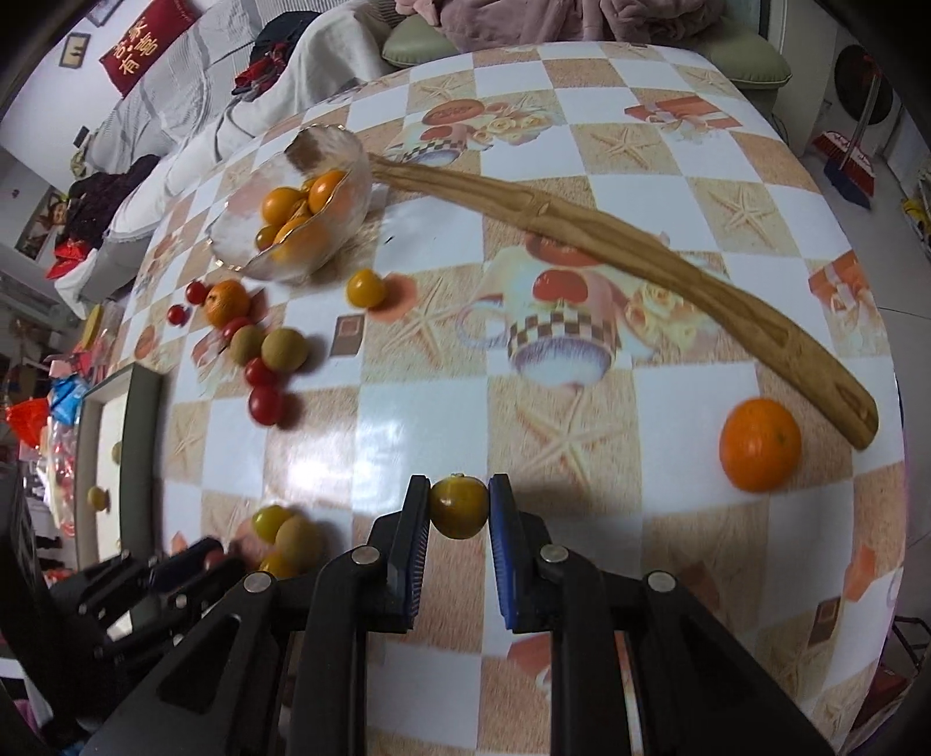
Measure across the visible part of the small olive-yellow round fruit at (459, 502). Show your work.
True span ≈ 2.2 cm
Opposite edges: (459, 473), (459, 539)
Apparent span = 539 - 473 = 66 px
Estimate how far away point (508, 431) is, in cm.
15.3
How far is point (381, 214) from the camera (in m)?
0.212
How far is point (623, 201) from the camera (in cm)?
16.6
